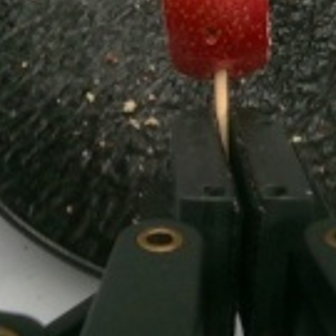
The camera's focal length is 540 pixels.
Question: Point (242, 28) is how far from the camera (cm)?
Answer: 9.4

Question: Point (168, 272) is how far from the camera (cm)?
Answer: 6.6

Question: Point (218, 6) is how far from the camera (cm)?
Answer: 9.2

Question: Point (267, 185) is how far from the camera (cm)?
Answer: 7.9

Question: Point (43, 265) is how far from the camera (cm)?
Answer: 16.7

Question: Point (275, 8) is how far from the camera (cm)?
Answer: 22.3

